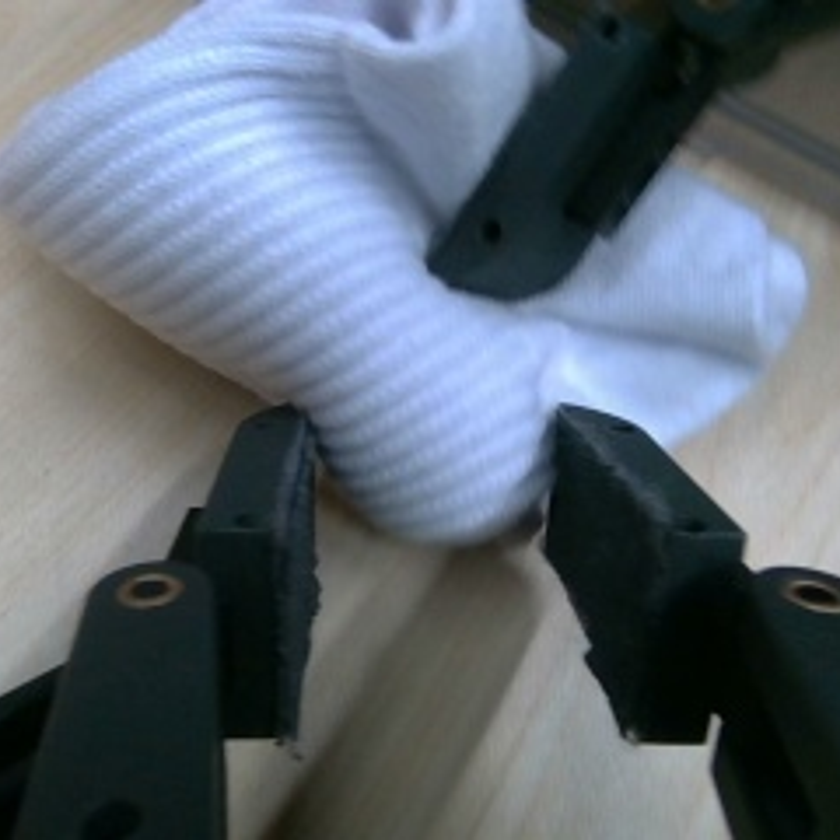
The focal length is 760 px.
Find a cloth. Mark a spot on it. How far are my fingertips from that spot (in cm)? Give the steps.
Where the fingertips would meet: pixel (432, 470), depth ~ 11.4 cm
Cloth: pixel (239, 176), depth ~ 8.7 cm
Forward = object depth - fingertip depth = 8.7 - 11.4 = -2.7 cm
Right of the fingertips ~ -2.4 cm
Down from the fingertips ~ -3.5 cm
Distance = sqrt(forward**2 + right**2 + down**2) = sqrt((-2.7)**2 + (-2.4)**2 + (-3.5)**2) = 5.0 cm
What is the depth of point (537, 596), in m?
0.115
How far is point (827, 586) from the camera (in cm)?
6.5
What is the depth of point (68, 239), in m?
0.088
